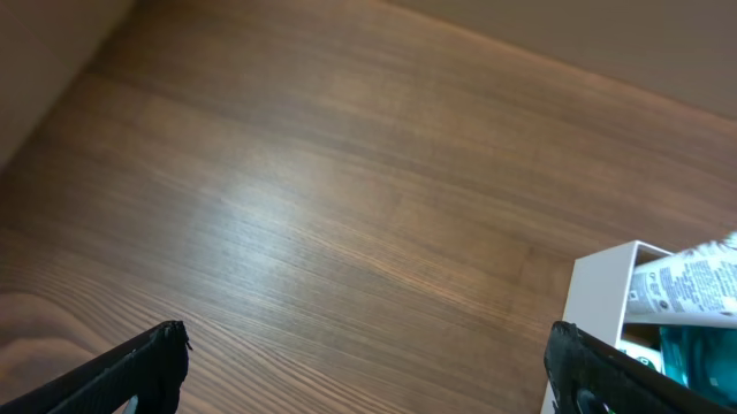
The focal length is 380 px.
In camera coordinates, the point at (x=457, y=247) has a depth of 44.1 cm.
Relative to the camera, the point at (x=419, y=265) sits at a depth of 43.3 cm.
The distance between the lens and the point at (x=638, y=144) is 49.2 cm.
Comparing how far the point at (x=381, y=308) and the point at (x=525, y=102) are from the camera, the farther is the point at (x=525, y=102).
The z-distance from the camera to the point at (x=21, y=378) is 38.3 cm.
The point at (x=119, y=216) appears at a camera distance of 44.3 cm.
